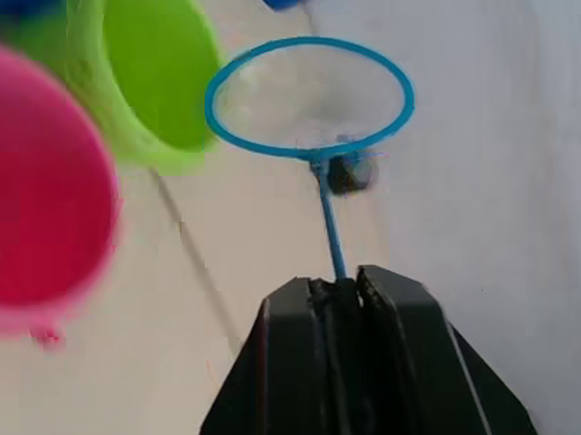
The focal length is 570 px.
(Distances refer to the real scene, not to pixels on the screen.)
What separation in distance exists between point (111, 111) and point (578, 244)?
2.214 feet

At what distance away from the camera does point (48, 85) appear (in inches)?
8.76

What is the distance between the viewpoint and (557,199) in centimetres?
73.8

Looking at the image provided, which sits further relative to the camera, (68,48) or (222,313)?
(222,313)

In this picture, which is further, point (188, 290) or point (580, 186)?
point (580, 186)

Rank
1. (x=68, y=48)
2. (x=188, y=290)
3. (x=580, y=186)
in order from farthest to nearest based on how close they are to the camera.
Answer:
(x=580, y=186), (x=188, y=290), (x=68, y=48)

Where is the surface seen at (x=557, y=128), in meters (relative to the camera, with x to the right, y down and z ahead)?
(0.330, -0.109, 0.703)

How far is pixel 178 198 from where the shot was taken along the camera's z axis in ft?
1.368

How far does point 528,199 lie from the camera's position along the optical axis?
0.754 metres

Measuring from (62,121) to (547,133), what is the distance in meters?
0.635

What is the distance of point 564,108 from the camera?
27.19 inches

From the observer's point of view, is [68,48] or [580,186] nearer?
[68,48]

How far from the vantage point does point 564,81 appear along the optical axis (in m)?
0.677

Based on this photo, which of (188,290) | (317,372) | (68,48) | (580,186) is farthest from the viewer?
(580,186)

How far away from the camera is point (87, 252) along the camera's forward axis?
9.26 inches

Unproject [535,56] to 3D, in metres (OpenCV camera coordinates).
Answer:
(0.291, -0.190, 0.681)

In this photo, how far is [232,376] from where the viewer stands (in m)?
0.068

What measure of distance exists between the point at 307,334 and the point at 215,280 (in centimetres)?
37.5

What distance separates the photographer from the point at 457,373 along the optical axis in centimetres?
6.3

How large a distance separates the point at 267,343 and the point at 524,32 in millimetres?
708

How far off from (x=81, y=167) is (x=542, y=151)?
0.634 meters

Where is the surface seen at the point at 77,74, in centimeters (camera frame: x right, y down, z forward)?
(-9.4, -6.3, 25.6)
